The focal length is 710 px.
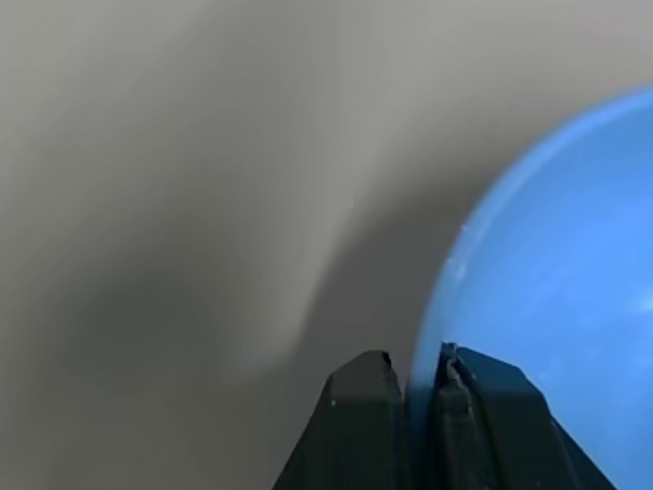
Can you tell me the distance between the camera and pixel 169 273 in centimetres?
14.9

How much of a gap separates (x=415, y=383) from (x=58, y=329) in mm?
82

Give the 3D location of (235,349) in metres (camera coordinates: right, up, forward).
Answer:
(-0.018, -0.021, 0.144)

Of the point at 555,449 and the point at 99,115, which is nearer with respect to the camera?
the point at 555,449

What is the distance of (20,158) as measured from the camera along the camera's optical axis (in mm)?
153

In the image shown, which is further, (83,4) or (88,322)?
(83,4)

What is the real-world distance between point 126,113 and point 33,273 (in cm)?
4.4

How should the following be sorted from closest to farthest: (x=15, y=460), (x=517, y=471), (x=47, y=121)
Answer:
(x=517, y=471)
(x=15, y=460)
(x=47, y=121)

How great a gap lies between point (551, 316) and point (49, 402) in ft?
0.307

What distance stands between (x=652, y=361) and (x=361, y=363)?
0.074m

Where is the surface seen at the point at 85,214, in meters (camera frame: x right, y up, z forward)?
(-0.051, 0.006, 0.151)

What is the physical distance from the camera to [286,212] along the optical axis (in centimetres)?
16.3

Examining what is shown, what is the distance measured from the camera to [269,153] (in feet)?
0.554

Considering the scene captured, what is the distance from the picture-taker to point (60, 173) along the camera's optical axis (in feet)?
0.504

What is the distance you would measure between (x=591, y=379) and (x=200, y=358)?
0.247 ft

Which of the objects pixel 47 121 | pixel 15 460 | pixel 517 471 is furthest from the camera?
pixel 47 121

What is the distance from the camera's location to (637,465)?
12.6cm

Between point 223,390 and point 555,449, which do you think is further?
point 223,390

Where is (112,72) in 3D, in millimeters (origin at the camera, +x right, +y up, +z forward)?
(-50, 40, 169)

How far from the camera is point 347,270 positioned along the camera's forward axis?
160 mm

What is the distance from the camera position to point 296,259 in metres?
0.158

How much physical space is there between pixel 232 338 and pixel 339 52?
0.277 feet

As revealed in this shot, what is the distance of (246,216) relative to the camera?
0.524ft
